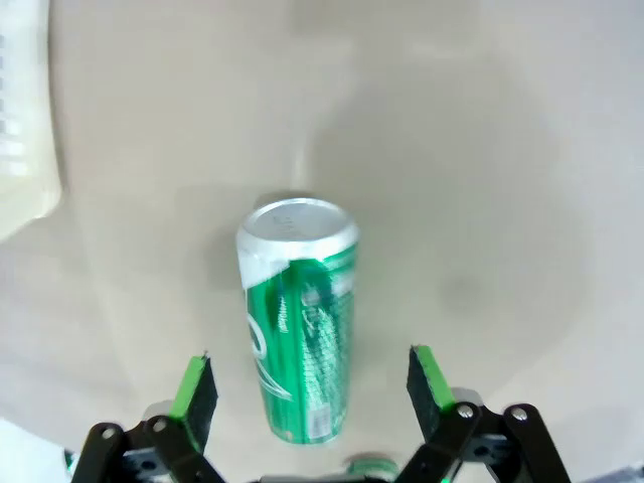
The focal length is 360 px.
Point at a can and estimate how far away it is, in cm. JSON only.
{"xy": [298, 242], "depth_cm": 13.8}
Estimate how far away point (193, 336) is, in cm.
22.4
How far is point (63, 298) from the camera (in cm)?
21.8
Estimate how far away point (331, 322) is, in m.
0.155
